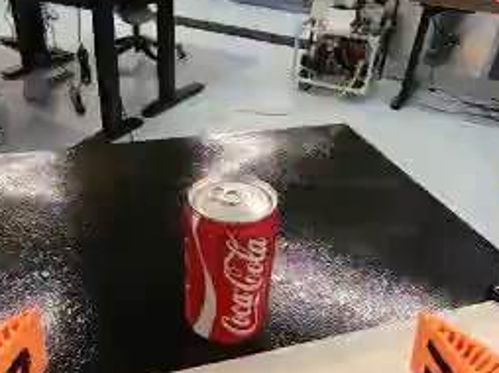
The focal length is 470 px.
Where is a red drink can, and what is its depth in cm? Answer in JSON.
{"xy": [230, 262], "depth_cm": 28.0}
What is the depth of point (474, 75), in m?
3.131
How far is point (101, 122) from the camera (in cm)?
229.0
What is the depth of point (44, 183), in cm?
48.6
